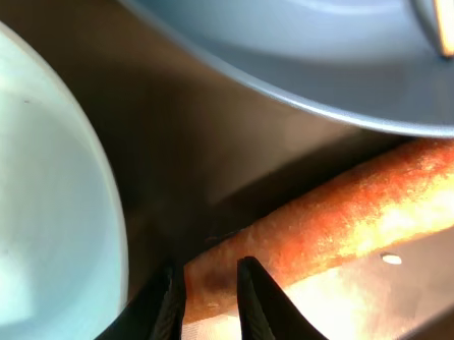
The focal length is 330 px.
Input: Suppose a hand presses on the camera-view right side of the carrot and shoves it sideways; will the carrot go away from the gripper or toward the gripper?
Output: Toward the gripper
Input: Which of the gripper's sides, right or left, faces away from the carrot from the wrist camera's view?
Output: Left
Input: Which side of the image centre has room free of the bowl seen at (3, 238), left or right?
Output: Right
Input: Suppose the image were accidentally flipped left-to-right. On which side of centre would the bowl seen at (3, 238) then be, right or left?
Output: Right
